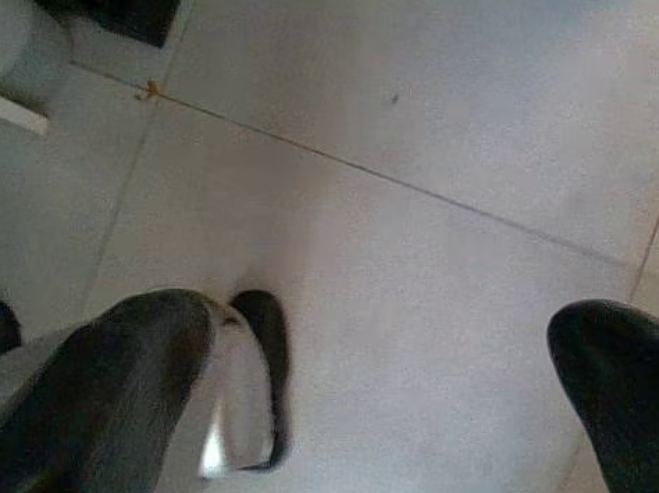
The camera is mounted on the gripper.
Question: Say how far the point at <102, 204> is from the point at <209, 272>. [cm]
Answer: 14.0 centimetres

Question: Say how far the point at <314, 172> is from the point at <656, 84>. [cm]
Answer: 40.8 centimetres

Question: Say how far the point at <547, 90> is from the point at <117, 385>. [cm]
Answer: 66.3 centimetres

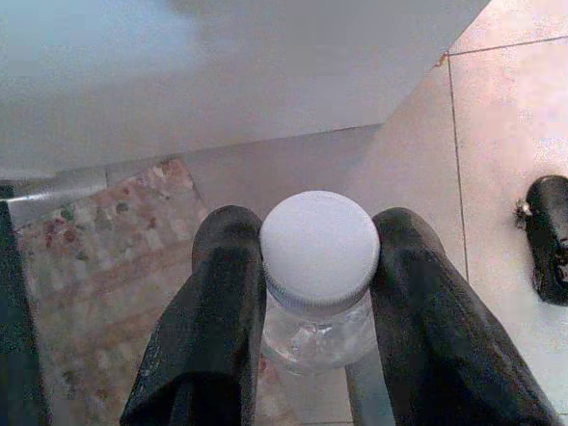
Question: Say how far the point at <561, 55> is from the point at <29, 9>. [cm]
Answer: 67.1 centimetres

Question: Say how far the point at <14, 45> is from the point at <220, 294>. [cm]
Answer: 17.7 centimetres

Question: Say how far the point at <122, 351> is from the point at <39, 341>. [cm]
Answer: 16.1 centimetres

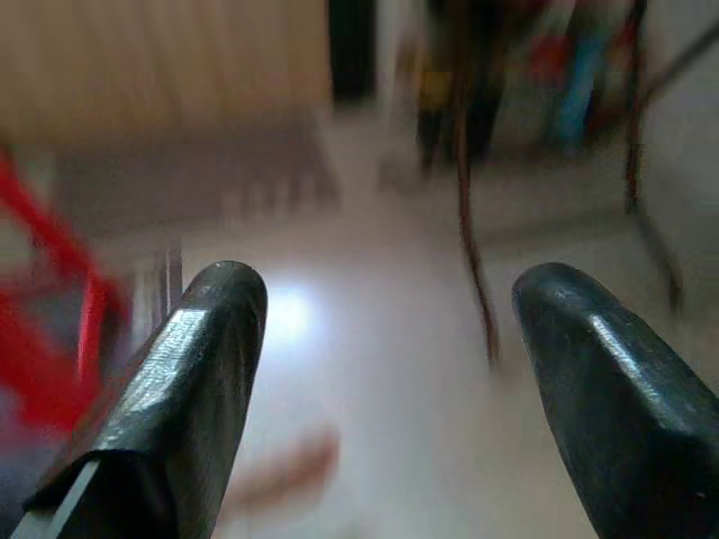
Question: Say how far the point at <66, 272> is from the point at <469, 338>. [cm]
Answer: 79.3 centimetres

Question: Say how far the point at <416, 367> is from the point at <502, 339>. [cm]
Answer: 17.6 centimetres

Question: Say how far the point at <508, 19> is from the point at <629, 367>. [cm]
Answer: 98.2 centimetres

